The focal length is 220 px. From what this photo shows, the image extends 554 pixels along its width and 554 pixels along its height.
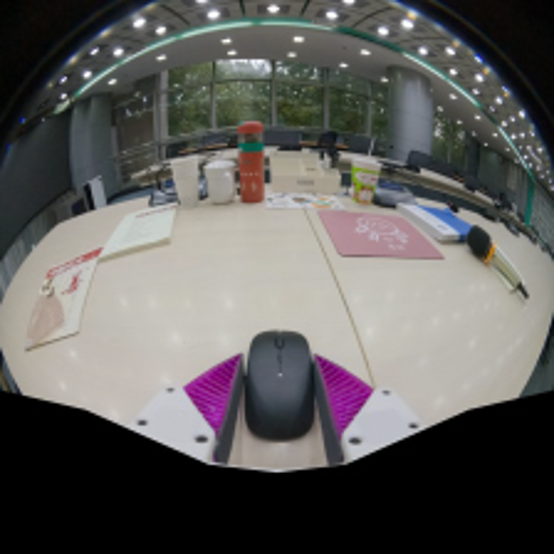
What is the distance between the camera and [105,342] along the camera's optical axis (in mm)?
200

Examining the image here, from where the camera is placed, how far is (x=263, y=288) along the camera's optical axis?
0.954 feet

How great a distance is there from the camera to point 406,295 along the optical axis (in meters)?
0.277

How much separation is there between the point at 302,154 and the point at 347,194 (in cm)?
21.4

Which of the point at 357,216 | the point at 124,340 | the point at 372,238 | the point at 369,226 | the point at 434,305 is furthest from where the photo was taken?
the point at 357,216

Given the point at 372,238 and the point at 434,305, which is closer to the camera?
the point at 434,305

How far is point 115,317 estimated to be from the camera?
234 mm

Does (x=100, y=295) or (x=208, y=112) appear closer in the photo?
(x=100, y=295)

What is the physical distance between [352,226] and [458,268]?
265 millimetres

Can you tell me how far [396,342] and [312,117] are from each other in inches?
221.64

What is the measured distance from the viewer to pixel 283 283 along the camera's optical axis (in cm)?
29.9

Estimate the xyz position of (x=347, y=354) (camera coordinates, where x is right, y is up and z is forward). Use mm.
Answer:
(73, -82, 208)

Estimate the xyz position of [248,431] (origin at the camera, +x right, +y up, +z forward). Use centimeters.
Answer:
(-2.4, -12.9, 14.5)

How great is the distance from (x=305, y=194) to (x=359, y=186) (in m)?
0.174

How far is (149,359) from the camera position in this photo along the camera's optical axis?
193mm

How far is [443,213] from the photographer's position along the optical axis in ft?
1.786

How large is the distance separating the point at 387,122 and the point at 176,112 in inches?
214.19

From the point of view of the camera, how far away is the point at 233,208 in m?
0.526

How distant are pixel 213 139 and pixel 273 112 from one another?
1.629 m

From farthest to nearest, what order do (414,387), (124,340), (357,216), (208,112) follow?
(208,112)
(357,216)
(124,340)
(414,387)

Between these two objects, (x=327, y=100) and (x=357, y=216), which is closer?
(x=357, y=216)

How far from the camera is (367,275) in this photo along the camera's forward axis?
0.313 metres

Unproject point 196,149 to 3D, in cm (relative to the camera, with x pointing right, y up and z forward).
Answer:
(-132.3, 207.4, 292.0)
